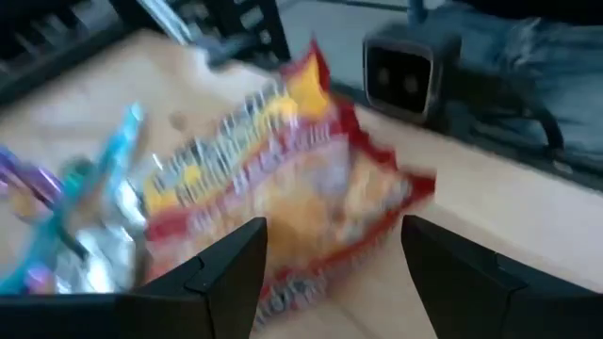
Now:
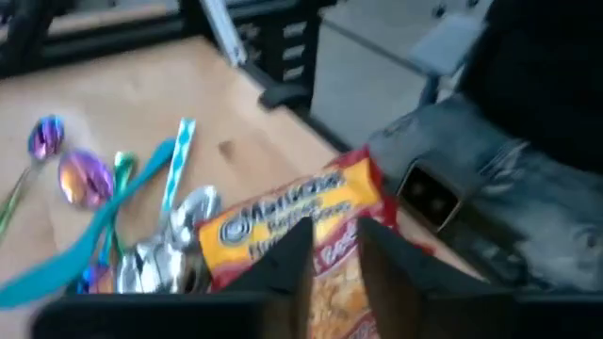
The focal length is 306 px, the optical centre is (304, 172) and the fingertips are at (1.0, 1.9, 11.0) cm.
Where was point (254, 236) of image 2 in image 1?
[185, 177]
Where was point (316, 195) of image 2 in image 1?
[255, 116]
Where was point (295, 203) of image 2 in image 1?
[232, 132]
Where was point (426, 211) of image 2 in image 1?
[402, 100]
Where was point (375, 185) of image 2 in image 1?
[325, 89]
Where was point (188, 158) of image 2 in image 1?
[139, 141]
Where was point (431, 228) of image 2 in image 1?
[416, 120]
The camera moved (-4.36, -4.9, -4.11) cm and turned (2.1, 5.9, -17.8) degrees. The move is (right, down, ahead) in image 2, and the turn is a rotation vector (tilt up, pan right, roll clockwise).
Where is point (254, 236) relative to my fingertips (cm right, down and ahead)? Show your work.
In image 1: (185, 177)
Lens distortion: small
With the camera's turn undone = (185, 177) rotated by (-2.1, -5.9, 17.8) degrees = (150, 145)
Parallax in x = 150 - 254 = -104 px
Pixels from centre = 150 - 304 = -154 px
Depth = (focal length * move right - pixels from centre * move ahead) / parallax = (306 * (-4.36) - (-154) * (-4.11)) / (-104) = (-1334.16 - 632.94) / (-104) = -1967.1 / (-104) = 18.9 cm
Right of the camera = (x - centre x) * depth / focal length = (254 - 304) * 18.9 / 306 = -3.1 cm
Down from the camera = (y - centre y) * depth / focal length = (236 - 172) * 18.9 / 306 = 4.0 cm
From the fingertips = (right, down, depth) - fingertips = (-3.1, 4.0, 18.9) - (1.0, 1.9, 11.0) = (-4.1, 2.1, 7.9) cm
If I closed now, would that point be between the fingertips? no
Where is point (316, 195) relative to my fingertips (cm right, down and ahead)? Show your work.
In image 1: (255, 116)
Lens distortion: small
With the camera's turn undone = (255, 116) rotated by (-2.1, -5.9, 17.8) degrees = (241, 109)
Parallax in y = 109 - 195 = -86 px
Pixels from centre = 109 - 172 = -63 px
Depth = (focal length * move down - pixels from centre * move ahead) / parallax = (306 * (-4.9) - (-63) * (-4.11)) / (-86) = (-1499.4 - 258.93) / (-86) = -1758.33 / (-86) = 20.4 cm
Right of the camera = (x - centre x) * depth / focal length = (316 - 304) * 20.4 / 306 = 0.8 cm
Down from the camera = (y - centre y) * depth / focal length = (195 - 172) * 20.4 / 306 = 1.5 cm
From the fingertips = (right, down, depth) - fingertips = (0.8, 1.5, 20.4) - (1.0, 1.9, 11.0) = (-0.2, -0.4, 9.4) cm
If I closed now, would that point be between the fingertips? no
